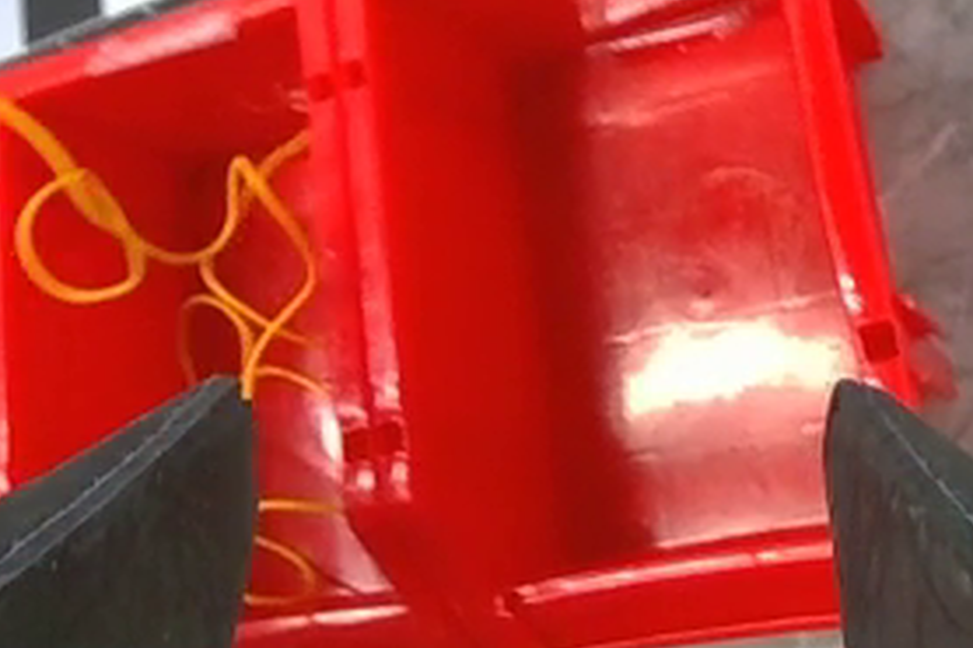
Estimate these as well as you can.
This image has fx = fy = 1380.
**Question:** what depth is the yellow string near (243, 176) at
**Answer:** 42.8 centimeters

